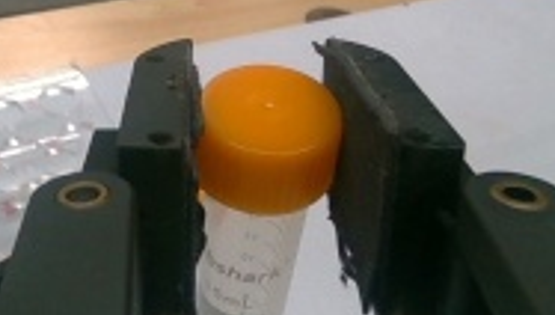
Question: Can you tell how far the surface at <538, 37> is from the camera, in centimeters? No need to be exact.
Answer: Roughly 52 centimeters.

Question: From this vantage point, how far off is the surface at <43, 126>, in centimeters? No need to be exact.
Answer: Roughly 25 centimeters.

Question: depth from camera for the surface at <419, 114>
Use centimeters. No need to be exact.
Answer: Roughly 8 centimeters.

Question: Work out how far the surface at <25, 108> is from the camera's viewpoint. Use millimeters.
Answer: Roughly 252 millimeters.

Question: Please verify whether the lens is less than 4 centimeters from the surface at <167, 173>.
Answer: No.

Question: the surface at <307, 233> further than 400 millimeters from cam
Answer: No.

